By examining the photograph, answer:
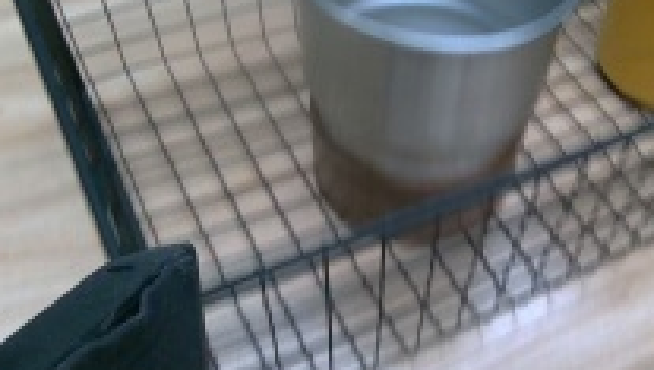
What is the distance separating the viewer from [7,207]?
23.5 cm

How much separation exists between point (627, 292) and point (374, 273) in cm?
8.3

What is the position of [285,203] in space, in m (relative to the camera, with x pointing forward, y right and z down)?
(0.233, -0.013, 0.007)

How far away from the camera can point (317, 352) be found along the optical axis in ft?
0.657

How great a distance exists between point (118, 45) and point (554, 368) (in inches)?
7.78

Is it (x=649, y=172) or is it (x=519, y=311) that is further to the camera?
(x=649, y=172)

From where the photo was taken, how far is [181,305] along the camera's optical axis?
0.287 ft

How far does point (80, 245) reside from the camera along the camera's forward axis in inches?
8.89

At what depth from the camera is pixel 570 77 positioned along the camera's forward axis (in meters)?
0.269

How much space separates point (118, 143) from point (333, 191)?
79 mm

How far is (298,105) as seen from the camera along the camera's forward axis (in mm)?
261

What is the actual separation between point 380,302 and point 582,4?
0.179 m

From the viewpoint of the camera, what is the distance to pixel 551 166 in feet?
0.459

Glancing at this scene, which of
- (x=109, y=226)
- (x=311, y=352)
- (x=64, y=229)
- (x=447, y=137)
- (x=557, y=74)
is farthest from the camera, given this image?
(x=557, y=74)

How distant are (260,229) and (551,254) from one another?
0.314ft

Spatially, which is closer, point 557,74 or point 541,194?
point 541,194

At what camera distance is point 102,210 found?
12.8cm

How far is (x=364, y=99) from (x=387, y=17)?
68 millimetres

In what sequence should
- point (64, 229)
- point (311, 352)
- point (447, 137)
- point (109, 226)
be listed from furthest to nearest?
point (64, 229)
point (311, 352)
point (447, 137)
point (109, 226)

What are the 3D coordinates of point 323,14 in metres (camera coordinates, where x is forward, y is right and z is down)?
(0.164, 0.000, -0.039)

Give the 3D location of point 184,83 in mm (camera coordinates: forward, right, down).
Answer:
(267, -51, -37)

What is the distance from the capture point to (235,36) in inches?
11.16
